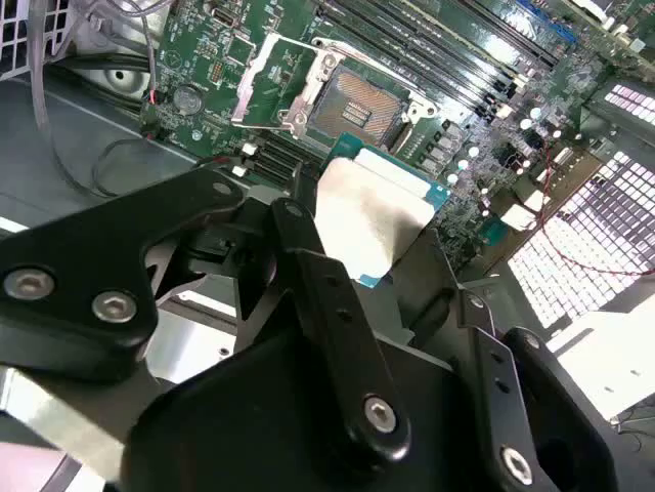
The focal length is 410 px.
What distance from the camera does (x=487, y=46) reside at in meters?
0.269

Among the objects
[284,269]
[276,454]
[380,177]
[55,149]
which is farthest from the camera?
[55,149]

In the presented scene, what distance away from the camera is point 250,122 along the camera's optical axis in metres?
0.304

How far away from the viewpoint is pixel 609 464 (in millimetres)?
81

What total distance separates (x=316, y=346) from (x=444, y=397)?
32mm

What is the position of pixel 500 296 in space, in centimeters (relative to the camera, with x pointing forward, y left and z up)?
(30.6, -13.2, -4.0)

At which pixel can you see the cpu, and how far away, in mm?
(379, 200), 154 mm

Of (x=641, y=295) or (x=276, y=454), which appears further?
(x=641, y=295)

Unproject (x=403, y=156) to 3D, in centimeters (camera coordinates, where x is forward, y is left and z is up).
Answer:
(31.7, -6.0, 6.8)

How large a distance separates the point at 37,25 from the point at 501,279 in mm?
339

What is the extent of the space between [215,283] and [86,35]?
0.216 m

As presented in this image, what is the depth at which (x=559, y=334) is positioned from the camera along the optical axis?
0.805ft

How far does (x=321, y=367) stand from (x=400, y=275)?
0.094 m

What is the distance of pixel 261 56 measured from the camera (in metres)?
0.228

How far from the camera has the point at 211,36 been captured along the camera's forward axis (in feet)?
0.889

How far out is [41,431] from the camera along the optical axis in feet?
0.204

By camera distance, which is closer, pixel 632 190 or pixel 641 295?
pixel 641 295

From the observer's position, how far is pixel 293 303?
89mm
